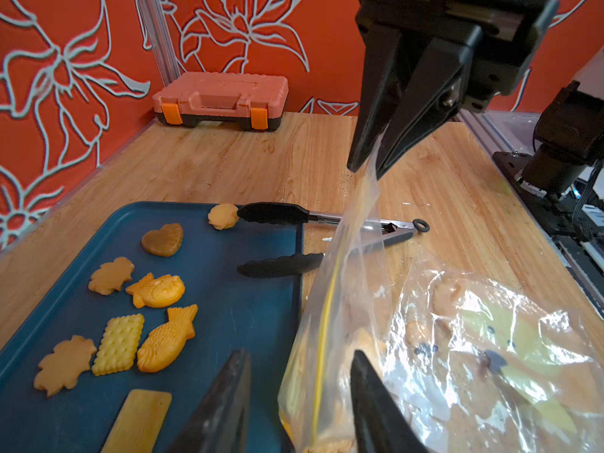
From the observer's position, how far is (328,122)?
588 millimetres

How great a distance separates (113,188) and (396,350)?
0.467 metres

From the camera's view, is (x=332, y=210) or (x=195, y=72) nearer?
(x=332, y=210)

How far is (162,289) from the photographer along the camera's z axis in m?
0.269

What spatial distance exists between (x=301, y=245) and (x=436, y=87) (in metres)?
0.223

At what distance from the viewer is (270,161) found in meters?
0.475

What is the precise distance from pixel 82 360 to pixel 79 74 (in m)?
0.456

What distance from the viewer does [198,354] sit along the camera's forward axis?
0.241m

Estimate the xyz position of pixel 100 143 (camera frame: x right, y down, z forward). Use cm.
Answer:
(-39.1, -15.2, 48.6)

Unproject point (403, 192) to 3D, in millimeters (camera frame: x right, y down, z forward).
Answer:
(167, -53, 418)

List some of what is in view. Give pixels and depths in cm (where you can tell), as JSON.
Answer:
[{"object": "bag", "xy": [345, 298]}, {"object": "table", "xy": [240, 157], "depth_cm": 48.4}]

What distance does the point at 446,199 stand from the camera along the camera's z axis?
408 mm

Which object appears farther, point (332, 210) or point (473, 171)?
point (473, 171)

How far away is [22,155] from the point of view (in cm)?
36.1

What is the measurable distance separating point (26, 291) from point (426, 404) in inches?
16.92

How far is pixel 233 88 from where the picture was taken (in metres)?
0.576

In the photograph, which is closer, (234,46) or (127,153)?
(127,153)

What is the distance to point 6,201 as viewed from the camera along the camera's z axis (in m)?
0.348
